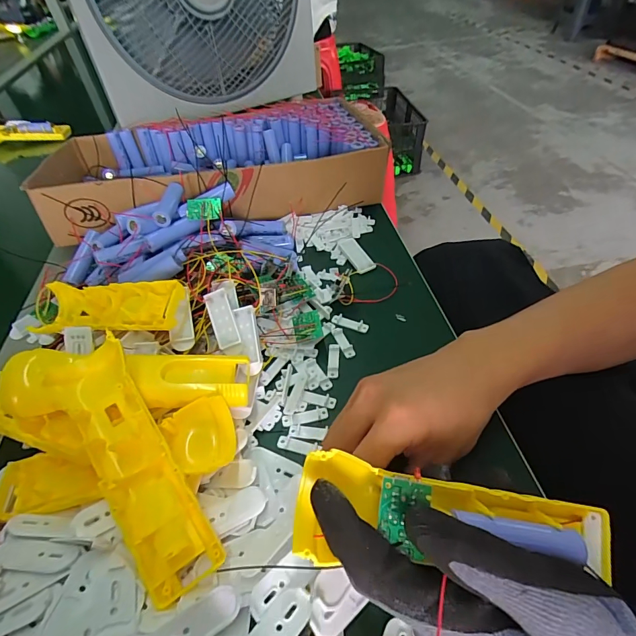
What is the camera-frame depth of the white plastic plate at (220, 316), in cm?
32.9
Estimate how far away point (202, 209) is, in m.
0.411
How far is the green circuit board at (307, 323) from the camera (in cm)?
35.9
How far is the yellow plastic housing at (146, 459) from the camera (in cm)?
24.0
